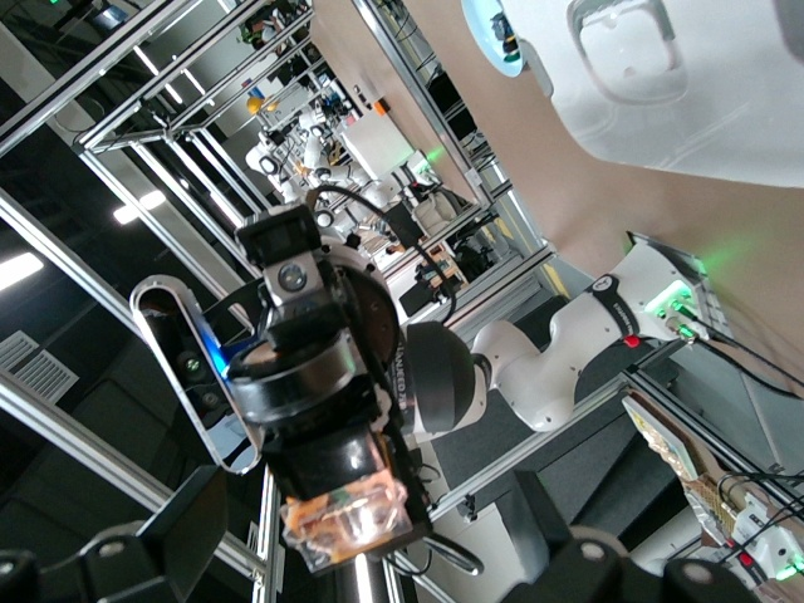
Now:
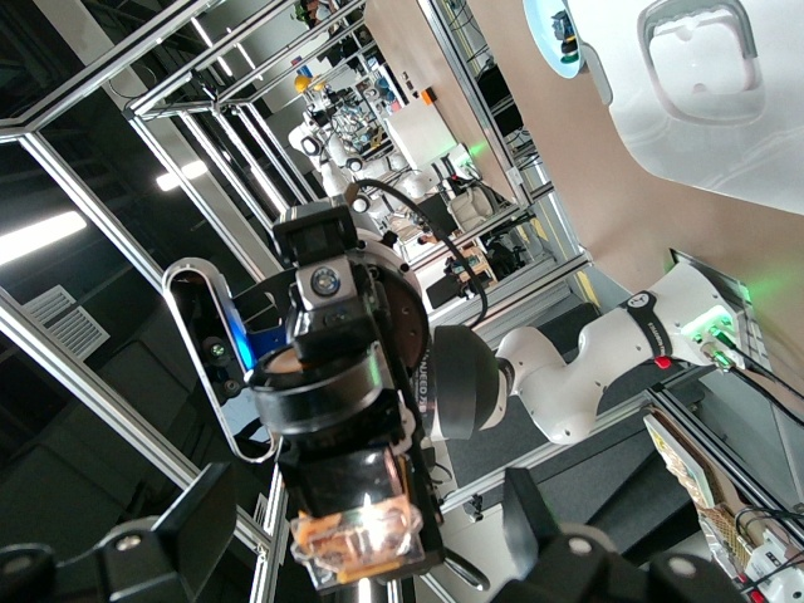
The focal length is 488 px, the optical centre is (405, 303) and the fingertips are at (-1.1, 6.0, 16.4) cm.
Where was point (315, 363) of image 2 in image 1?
[289, 351]
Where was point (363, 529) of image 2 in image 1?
[351, 507]
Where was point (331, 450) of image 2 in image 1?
[312, 433]
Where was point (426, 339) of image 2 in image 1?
[398, 334]
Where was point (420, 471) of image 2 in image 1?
[402, 455]
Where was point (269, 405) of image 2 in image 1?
[248, 394]
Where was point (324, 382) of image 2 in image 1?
[299, 367]
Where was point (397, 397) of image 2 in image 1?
[371, 380]
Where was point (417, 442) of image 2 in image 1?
[397, 426]
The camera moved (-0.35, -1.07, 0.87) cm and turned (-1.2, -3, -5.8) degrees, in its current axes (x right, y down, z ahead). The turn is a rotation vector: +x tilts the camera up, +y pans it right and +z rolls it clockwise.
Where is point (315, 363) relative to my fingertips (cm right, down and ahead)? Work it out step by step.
Same point in image 1: (289, 351)
Lens distortion: small
Without the rotation = (289, 351) rotated by (1.2, 3, 5.8) degrees = (312, 330)
Shift in y = 330 − 363 = -33 px
Pixels from centre = 330 − 303 = 27 px
Depth = (focal length × move down − pixels from centre × move ahead) ÷ shift = (488 × (-1.07) − 27 × 0.87) ÷ (-33) = (-522.16 − 23.49) ÷ (-33) = -545.65 ÷ (-33) = 16.5 cm
Right of the camera = (x − centre x) × depth ÷ focal length = (315 − 405) × 16.5 ÷ 488 = -3.0 cm
Down from the camera = (y − centre y) × depth ÷ focal length = (363 − 303) × 16.5 ÷ 488 = 2.0 cm
Offset = (right, down, depth) − fingertips = (-3.0, 2.0, 16.5) − (-1.1, 6.0, 16.4) = (-1.9, -4.0, 0.1) cm
Is that point where the fingertips would close? no
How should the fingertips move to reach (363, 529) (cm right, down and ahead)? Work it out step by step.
Same point in image 1: (351, 507)
Lens distortion: small
Without the rotation = (351, 507) rotated by (1.2, 3, 5.8) degrees = (358, 489)
Shift in y = 489 − 529 = -40 px
Pixels from centre = 489 − 303 = 186 px
Depth = (focal length × move down − pixels from centre × move ahead) ÷ shift = (488 × (-1.07) − 186 × 0.87) ÷ (-40) = (-522.16 − 161.82) ÷ (-40) = -683.98 ÷ (-40) = 17.1 cm
Right of the camera = (x − centre x) × depth ÷ focal length = (363 − 405) × 17.1 ÷ 488 = -1.5 cm
Down from the camera = (y − centre y) × depth ÷ focal length = (529 − 303) × 17.1 ÷ 488 = 7.9 cm
Offset = (right, down, depth) − fingertips = (-1.5, 7.9, 17.1) − (-1.1, 6.0, 16.4) = (-0.4, 1.9, 0.7) cm
Is that point where the fingertips would close? no
